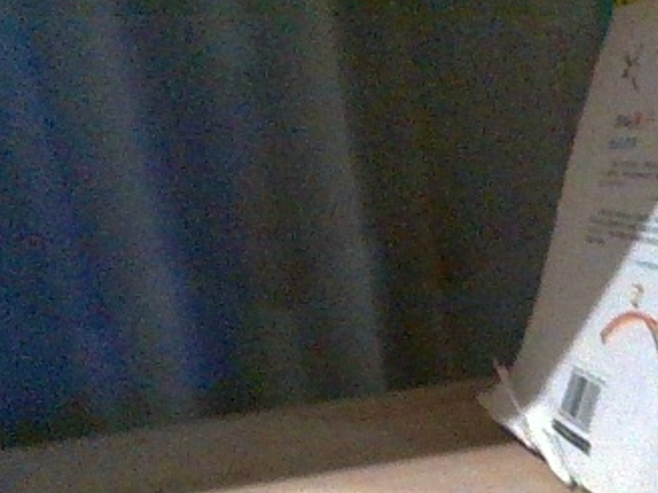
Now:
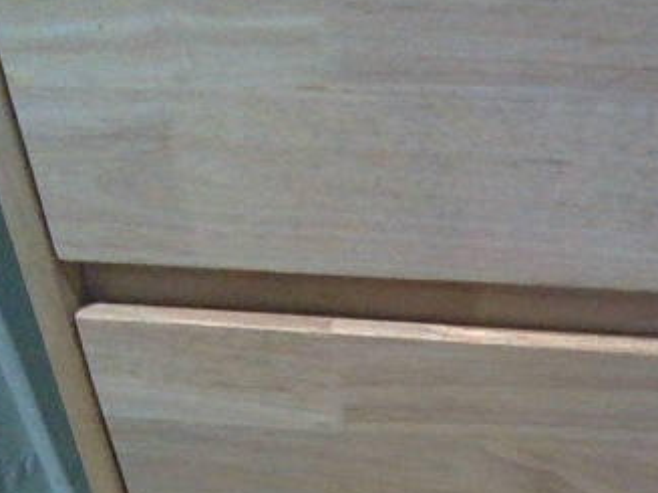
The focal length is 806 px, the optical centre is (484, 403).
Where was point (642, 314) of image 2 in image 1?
out of view
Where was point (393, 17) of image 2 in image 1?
out of view
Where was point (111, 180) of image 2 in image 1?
out of view
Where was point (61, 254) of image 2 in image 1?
out of view
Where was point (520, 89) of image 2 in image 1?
out of view
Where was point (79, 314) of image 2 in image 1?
out of view
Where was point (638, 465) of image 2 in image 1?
out of view
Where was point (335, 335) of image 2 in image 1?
out of view
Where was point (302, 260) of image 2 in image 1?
out of view
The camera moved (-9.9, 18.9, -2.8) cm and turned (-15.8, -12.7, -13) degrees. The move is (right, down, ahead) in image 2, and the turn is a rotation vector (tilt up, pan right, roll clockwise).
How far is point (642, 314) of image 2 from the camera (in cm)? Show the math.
Same point in image 1: out of view, so can't triangulate
Depth ≈ 37.3 cm
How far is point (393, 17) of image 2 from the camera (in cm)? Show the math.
Same point in image 1: out of view, so can't triangulate
Depth ≈ 30.7 cm
